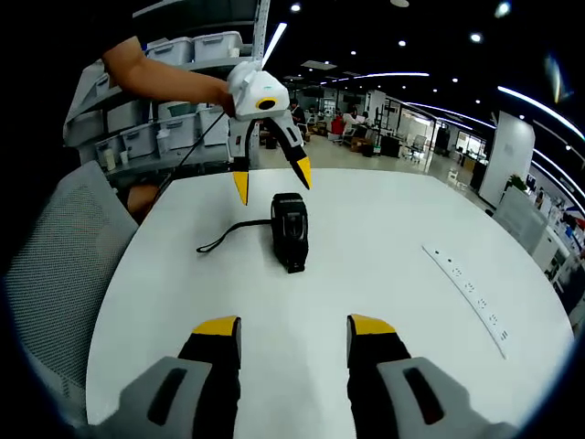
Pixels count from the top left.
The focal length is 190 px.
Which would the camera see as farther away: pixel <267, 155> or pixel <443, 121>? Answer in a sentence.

The more distant is pixel <443, 121>.

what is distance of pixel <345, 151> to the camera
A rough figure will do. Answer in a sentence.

I'd say 4.3 m.

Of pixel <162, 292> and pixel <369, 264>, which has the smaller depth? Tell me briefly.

pixel <162, 292>

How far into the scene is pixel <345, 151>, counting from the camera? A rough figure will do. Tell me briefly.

4.3 m from the camera.

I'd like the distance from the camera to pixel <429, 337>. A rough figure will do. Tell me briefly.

0.2 m.

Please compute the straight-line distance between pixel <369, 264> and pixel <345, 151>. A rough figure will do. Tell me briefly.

4.5 m

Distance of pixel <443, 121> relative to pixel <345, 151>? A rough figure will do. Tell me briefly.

Around 4.0 m.

